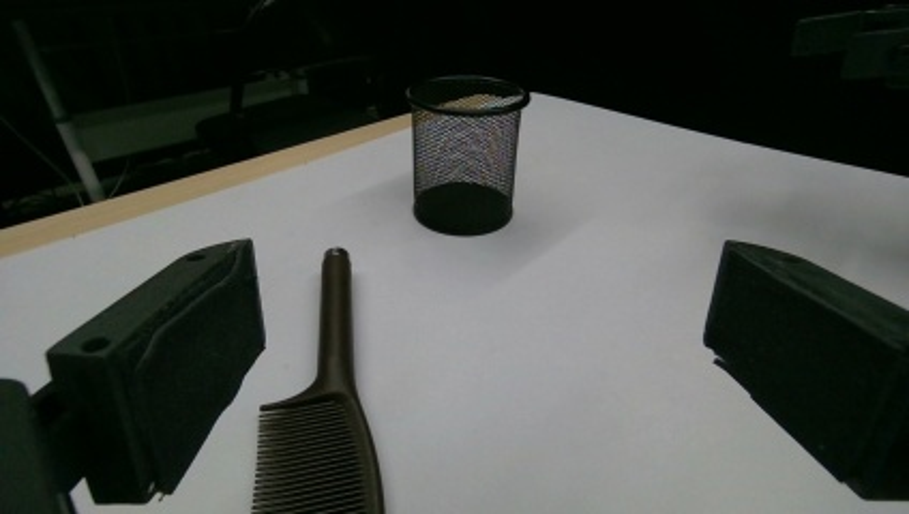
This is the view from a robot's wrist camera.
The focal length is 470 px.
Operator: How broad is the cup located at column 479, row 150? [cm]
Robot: 7.4 centimetres
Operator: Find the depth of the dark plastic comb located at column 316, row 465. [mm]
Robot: 193 millimetres
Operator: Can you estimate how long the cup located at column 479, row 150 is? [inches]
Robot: 5.0 inches
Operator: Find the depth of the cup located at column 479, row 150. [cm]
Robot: 32.3 centimetres
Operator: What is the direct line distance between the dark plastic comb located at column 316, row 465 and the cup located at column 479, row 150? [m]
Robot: 0.220 metres
